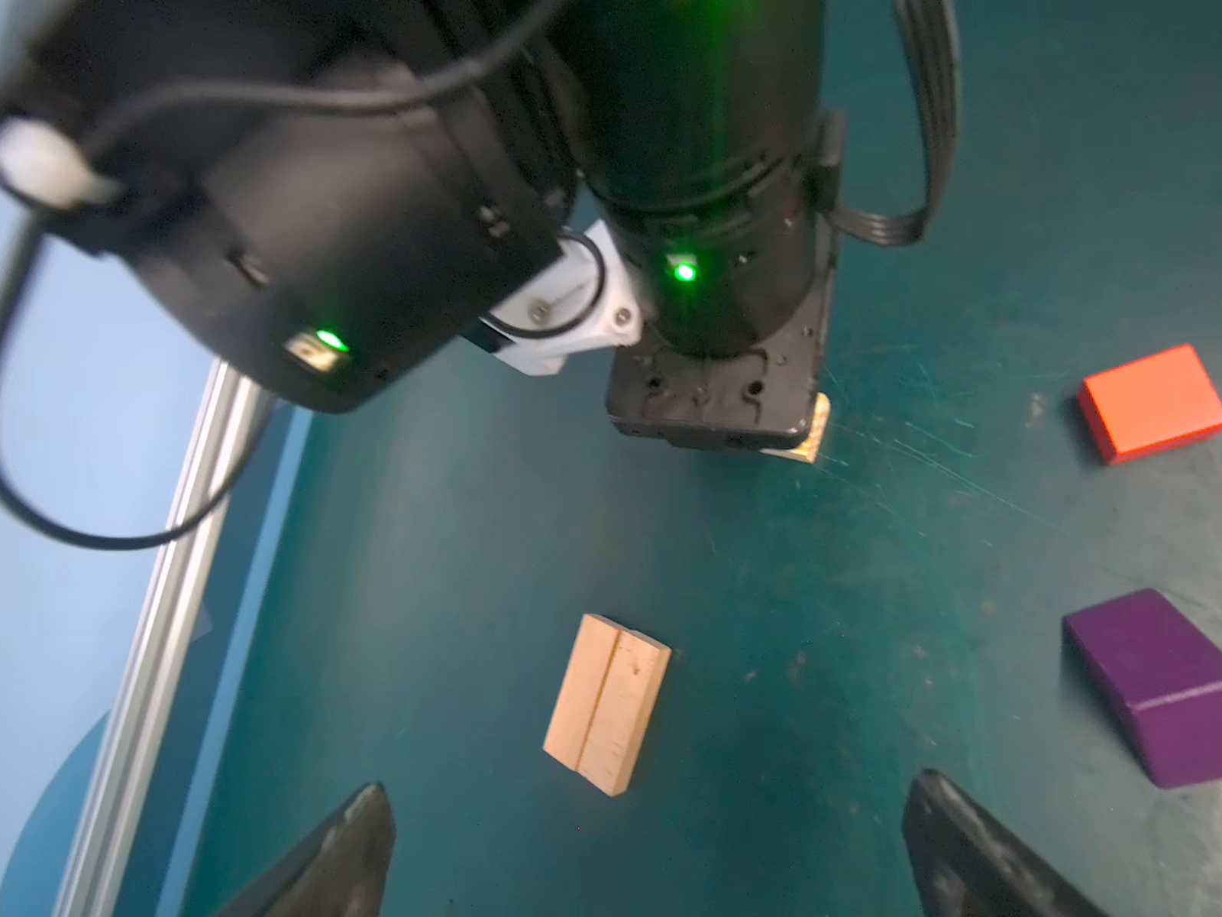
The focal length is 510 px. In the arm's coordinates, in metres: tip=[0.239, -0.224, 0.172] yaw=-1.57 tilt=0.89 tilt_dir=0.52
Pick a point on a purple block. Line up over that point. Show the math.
Purple block: pixel (1176, 689)
Where the gripper would land: (829, 718)
Offset right in the image: about 0.111 m
Offset up in the image: about 0.015 m
Image right, in the arm's axes = (cos(yaw), sin(yaw)) = (cos(-1.57), sin(-1.57)) = (0.001, -1.000)
Image up, in the arm's axes = (-sin(yaw), cos(yaw)) = (1.000, 0.001)
Move = offset right * image right + offset up * image up = 0.111 * (0.001, -1.000) + 0.015 * (1.000, 0.001) = (0.015, -0.111) m
Target = tip + move = (0.239, -0.224) + (0.015, -0.111) = (0.254, -0.335) m
Length of the move = sqrt(0.015^2 + (-0.111)^2) = 0.112 m
Lined up to begin with (within 0.02 m)? 0.112 >= 0.02, so no
